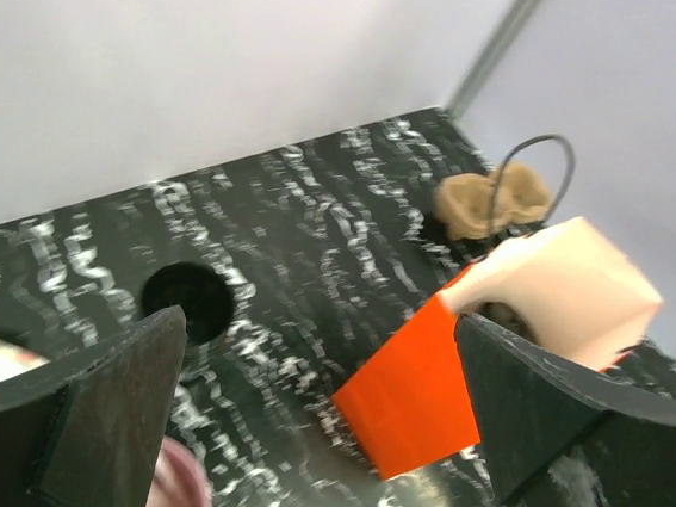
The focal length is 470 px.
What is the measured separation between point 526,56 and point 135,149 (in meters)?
0.700

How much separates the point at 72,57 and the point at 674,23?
79.3 cm

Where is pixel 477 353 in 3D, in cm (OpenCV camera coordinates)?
(4.0, 2.9, 13.2)

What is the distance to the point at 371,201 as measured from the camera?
2.495 feet

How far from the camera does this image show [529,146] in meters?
0.914

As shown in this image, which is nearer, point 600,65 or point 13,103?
point 13,103

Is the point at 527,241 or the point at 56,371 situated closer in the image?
the point at 56,371

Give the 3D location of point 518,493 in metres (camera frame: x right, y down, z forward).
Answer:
(0.041, 0.054, 0.104)

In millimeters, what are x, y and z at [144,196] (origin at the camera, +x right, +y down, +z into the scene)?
(-263, -78, 628)

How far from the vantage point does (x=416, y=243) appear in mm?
740

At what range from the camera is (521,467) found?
0.334 feet

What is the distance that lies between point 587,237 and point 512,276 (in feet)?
0.307

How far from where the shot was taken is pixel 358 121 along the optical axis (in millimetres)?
844

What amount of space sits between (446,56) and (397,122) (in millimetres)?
142

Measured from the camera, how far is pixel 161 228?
61.0cm

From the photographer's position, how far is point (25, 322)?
493mm

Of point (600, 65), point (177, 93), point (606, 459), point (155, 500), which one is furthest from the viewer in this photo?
point (600, 65)

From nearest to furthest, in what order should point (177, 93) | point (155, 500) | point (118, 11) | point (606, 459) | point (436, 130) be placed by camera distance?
point (606, 459)
point (155, 500)
point (118, 11)
point (177, 93)
point (436, 130)

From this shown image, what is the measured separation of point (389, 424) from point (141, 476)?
1.292 ft

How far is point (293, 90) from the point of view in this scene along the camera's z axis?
2.194 feet

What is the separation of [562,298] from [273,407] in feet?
1.129

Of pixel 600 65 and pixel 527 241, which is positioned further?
pixel 600 65

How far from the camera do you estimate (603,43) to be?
758mm
